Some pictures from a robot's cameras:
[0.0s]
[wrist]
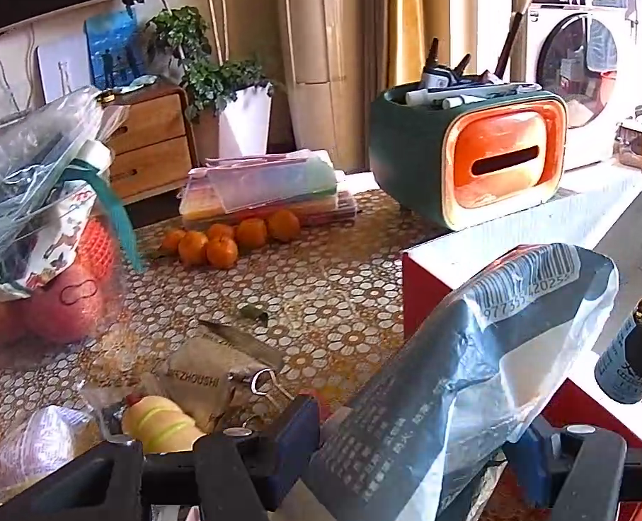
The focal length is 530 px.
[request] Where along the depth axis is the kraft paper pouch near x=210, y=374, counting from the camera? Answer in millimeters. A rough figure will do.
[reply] 366 mm
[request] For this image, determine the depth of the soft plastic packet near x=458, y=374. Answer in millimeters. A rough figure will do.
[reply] 96 mm
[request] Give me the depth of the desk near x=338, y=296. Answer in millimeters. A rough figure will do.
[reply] 500 mm
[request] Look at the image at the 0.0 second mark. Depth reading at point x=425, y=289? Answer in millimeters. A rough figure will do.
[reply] 320 mm
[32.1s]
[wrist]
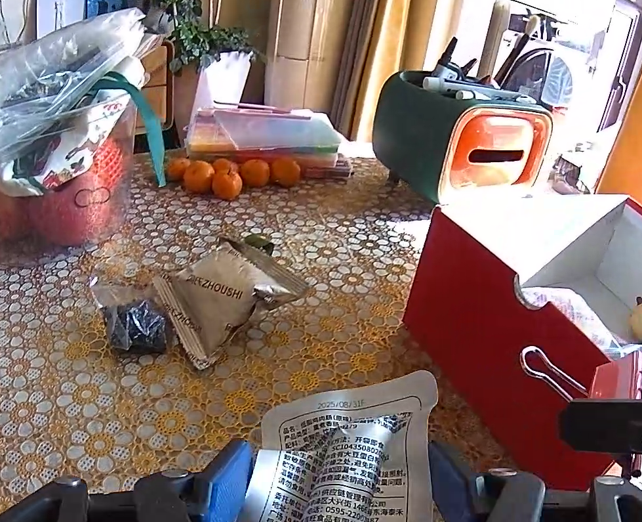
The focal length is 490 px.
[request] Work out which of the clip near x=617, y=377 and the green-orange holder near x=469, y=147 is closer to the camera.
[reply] the clip
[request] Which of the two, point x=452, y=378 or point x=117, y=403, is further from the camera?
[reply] point x=452, y=378
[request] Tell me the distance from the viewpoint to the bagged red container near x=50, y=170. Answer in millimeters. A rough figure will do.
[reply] 388 mm
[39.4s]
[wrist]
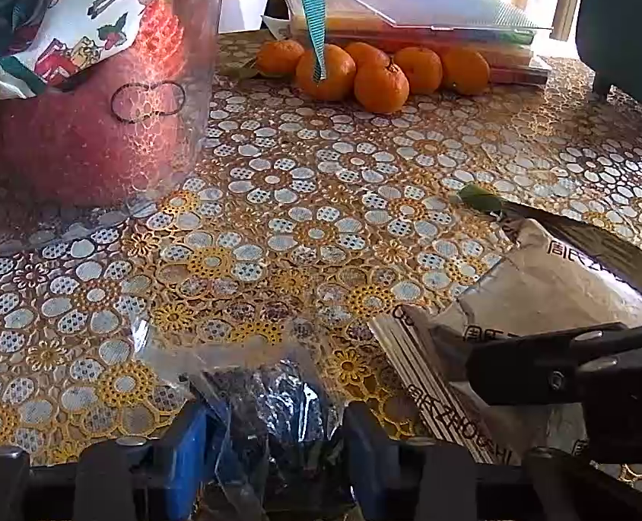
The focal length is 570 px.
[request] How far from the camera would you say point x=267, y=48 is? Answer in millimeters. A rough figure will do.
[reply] 360 mm
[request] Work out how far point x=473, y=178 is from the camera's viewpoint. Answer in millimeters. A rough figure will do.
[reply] 303 mm
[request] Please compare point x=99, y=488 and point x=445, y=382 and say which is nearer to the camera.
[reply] point x=99, y=488
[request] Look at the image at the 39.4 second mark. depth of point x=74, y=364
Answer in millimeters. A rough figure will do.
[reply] 186 mm
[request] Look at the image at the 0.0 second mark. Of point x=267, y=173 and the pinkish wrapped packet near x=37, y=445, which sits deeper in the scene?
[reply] point x=267, y=173
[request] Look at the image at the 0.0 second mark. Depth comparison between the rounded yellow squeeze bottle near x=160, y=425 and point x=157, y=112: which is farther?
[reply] point x=157, y=112
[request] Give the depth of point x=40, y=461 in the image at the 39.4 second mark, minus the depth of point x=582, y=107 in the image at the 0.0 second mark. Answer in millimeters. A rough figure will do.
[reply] -1743 mm
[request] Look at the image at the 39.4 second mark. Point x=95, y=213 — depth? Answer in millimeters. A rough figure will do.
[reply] 245 mm
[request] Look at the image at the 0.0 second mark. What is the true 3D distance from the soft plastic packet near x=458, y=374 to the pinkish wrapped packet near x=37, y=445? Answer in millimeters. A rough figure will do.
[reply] 318 mm
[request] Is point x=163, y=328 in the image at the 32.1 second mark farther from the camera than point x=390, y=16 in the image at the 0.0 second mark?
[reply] no
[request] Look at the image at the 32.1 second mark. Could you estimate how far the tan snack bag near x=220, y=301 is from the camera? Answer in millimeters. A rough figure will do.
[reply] 357 mm
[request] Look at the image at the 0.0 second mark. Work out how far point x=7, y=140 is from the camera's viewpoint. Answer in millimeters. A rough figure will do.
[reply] 430 mm
